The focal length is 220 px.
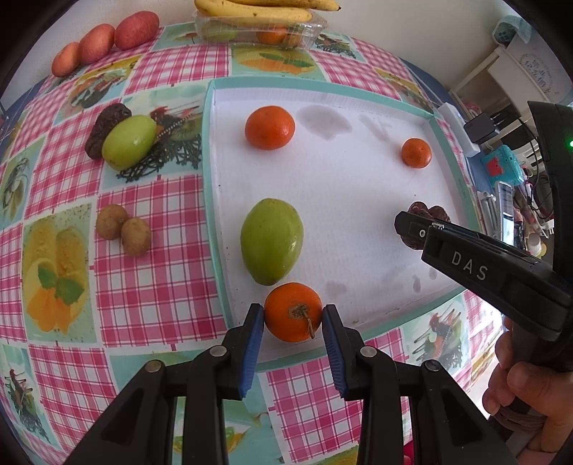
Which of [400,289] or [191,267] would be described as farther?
[400,289]

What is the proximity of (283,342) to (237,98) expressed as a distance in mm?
216

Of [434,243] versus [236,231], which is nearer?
[434,243]

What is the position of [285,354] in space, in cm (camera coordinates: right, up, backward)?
(-0.4, -7.2, -14.2)

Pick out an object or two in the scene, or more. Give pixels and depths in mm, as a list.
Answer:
- stem [293,311]: 115 mm
- green fruit [271,240]: 123 mm
- white tray [358,200]: 183 mm
- checked tablecloth [150,286]: 130 mm

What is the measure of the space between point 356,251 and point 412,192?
10.7cm

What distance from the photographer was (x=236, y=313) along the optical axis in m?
0.14

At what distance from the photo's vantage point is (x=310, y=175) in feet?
0.57

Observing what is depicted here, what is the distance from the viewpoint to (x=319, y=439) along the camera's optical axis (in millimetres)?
130

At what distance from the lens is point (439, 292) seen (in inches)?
7.62

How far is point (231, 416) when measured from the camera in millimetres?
123

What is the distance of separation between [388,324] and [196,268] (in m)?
0.15

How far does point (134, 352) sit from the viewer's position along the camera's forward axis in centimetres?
11.6

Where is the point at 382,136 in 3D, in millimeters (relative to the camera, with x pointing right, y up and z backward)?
(106, 133, -211)

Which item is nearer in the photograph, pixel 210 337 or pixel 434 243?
pixel 434 243

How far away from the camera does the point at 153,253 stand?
0.443ft

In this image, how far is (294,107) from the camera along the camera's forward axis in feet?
0.61

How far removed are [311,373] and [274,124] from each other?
0.19 meters
